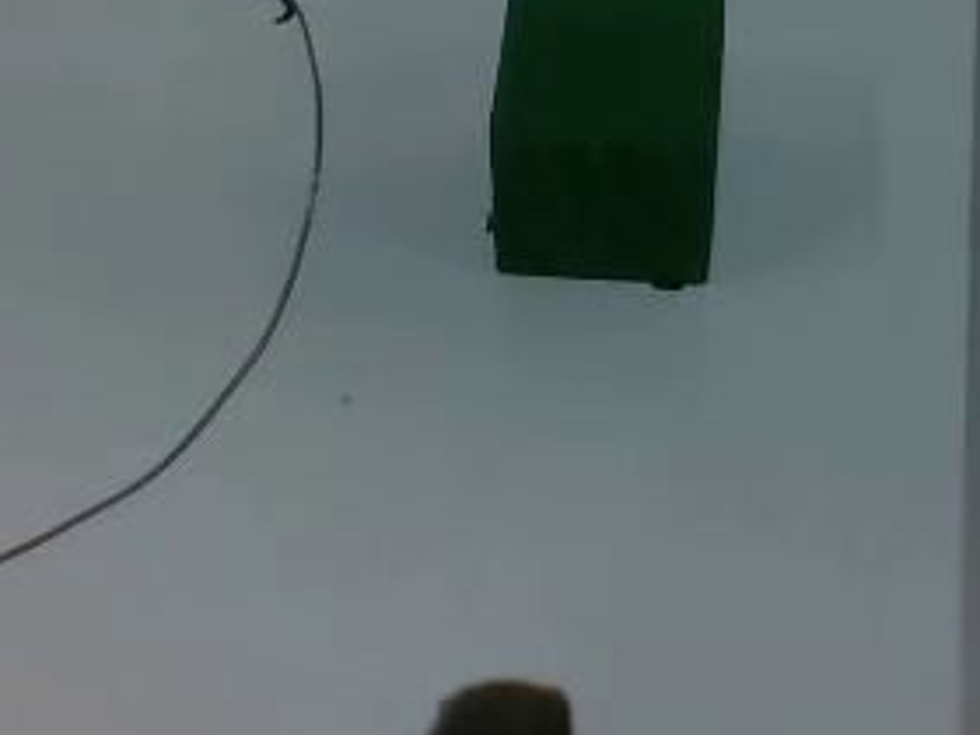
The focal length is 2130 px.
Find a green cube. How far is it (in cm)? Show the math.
Pixel: (610, 64)
Endpoints: (491, 124), (714, 135)
Span in the image = √((714 - 491)² + (135 - 124)²) = 223 px
Physical span ≈ 4.7 cm
Distance from the camera = focal length × physical span / span in the image = 2130 × 4.7 / 223 = 44.9 cm
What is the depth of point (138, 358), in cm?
47.2
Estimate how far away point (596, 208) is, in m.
0.464
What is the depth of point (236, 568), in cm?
43.6
